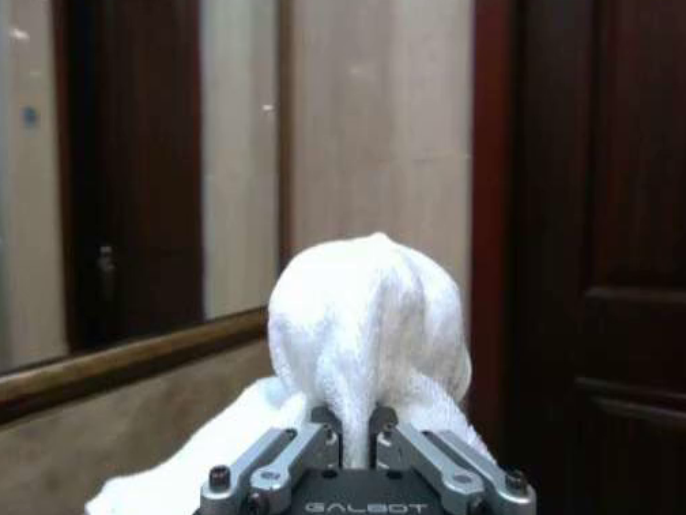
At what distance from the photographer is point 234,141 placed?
3.929 ft

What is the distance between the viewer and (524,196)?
920mm

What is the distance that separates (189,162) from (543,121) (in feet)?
3.04

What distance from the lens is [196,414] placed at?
76.9cm

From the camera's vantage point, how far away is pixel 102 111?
1.63 m

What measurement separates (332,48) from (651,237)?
709mm

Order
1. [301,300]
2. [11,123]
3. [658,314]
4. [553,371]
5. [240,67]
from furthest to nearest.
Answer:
1. [11,123]
2. [240,67]
3. [553,371]
4. [658,314]
5. [301,300]

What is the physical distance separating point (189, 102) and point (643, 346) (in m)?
1.18

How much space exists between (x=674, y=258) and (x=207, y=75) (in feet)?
3.68

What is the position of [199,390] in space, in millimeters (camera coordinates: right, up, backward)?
(-256, -177, -778)

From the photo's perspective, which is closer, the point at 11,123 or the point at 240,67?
the point at 240,67

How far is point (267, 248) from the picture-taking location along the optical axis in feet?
3.66

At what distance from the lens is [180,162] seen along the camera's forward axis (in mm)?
1416

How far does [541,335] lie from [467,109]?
37.3cm

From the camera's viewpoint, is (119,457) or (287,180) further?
(287,180)

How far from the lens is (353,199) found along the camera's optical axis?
1022 millimetres

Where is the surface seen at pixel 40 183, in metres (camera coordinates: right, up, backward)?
(-1.161, 0.213, -1.666)

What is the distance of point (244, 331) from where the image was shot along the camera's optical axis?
0.86 meters

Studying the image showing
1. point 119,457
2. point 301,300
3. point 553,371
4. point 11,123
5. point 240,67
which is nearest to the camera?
point 301,300

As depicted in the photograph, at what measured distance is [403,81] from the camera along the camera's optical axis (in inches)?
37.73

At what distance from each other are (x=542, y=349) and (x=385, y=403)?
781mm

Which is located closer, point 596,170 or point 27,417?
point 27,417

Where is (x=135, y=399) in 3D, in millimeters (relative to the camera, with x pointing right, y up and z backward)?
(-321, -164, -670)
